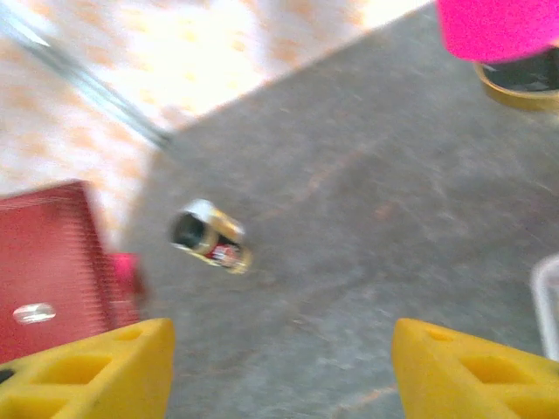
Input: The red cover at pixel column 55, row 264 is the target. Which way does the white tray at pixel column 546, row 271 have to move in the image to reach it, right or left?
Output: left
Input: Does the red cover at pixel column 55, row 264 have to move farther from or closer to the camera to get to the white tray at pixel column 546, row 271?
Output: farther
